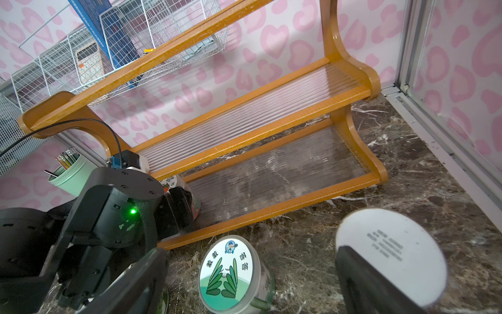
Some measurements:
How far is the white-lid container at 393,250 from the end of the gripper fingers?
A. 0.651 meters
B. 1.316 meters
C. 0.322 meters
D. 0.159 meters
D
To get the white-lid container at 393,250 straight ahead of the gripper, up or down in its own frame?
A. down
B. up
A
